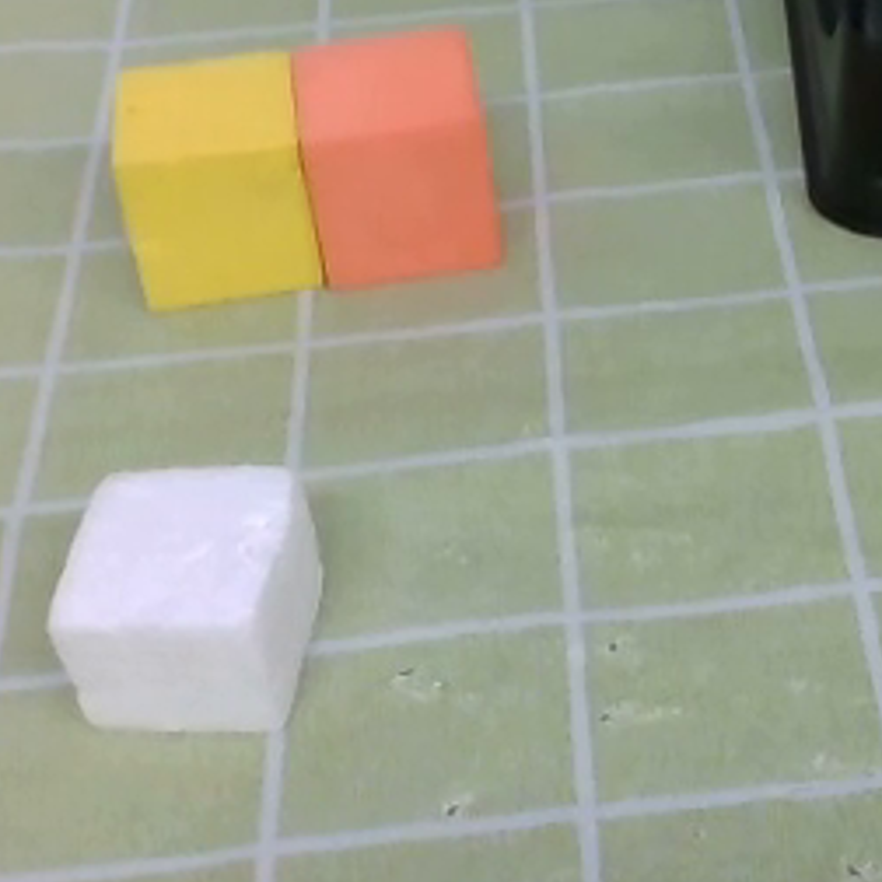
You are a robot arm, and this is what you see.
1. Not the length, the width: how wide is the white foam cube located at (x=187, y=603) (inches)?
Around 1.7 inches across.
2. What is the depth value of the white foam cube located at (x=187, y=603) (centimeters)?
Its depth is about 34.1 centimeters.
